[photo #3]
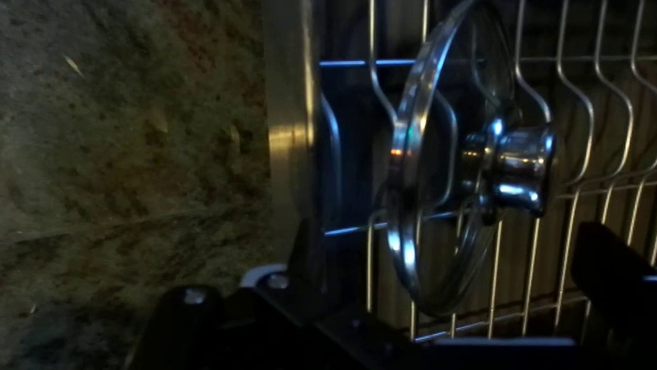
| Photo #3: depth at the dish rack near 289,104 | 17.9 cm |
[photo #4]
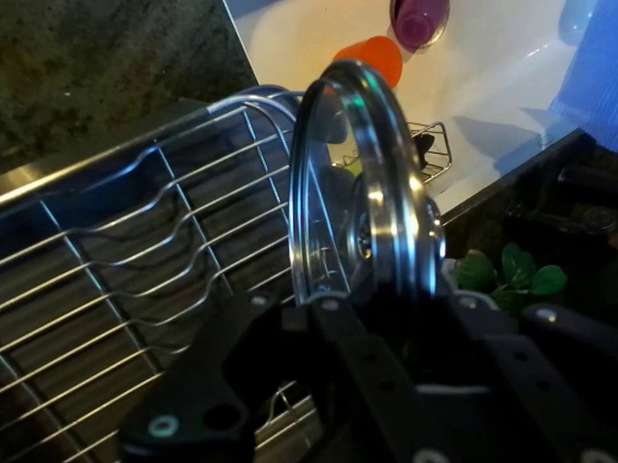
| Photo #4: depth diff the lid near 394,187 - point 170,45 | -25.1 cm |
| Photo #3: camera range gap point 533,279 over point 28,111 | 8.6 cm |
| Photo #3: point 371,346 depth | 8.6 cm |
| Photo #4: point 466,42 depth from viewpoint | 77.3 cm |
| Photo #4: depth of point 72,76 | 36.8 cm |
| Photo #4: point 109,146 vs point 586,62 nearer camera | point 109,146 |
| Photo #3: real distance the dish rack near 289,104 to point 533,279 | 24.2 cm |
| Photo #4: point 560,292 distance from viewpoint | 51.5 cm |
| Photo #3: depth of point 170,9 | 24.8 cm |
